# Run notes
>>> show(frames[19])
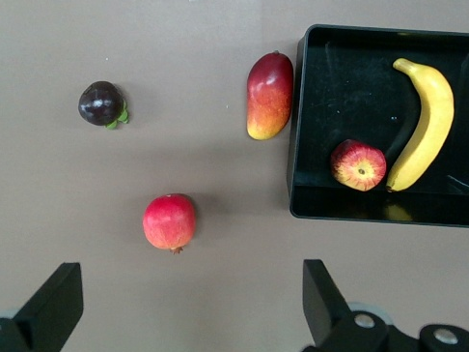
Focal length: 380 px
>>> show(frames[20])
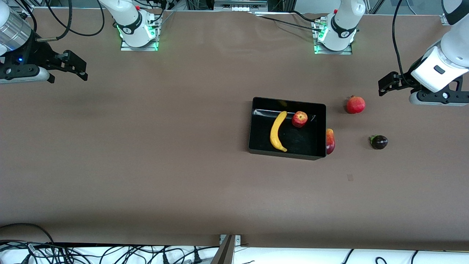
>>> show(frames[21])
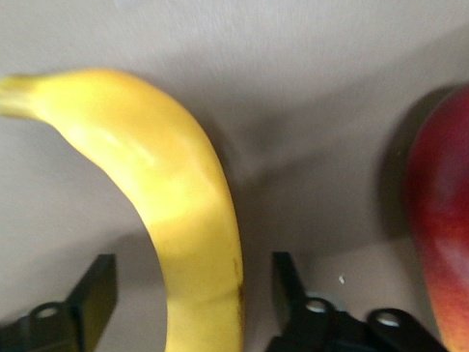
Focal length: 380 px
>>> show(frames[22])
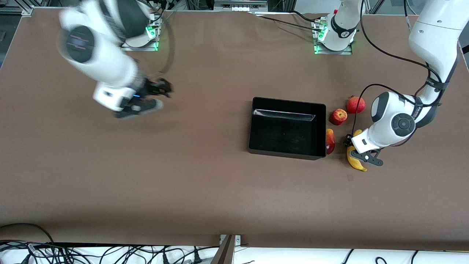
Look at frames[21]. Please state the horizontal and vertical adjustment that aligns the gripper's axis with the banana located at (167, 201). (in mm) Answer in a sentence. Lining the jaws up with the banana located at (167, 201) requires a translation of 9 mm left and 37 mm up.
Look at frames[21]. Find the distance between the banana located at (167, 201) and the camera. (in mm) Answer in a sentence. Looking through the camera, the banana located at (167, 201) is about 140 mm away.
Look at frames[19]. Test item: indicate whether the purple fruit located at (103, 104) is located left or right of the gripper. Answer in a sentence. To center on the purple fruit located at (103, 104), the arm must translate left.
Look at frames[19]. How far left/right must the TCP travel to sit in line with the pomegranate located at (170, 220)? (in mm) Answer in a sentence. To be in line with the pomegranate located at (170, 220), the fingertips should slide 57 mm left.
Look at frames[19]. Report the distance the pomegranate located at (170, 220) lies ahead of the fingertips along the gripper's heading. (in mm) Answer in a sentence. The forward offset of the pomegranate located at (170, 220) from the gripper's fingertips along the tool axis is 352 mm.
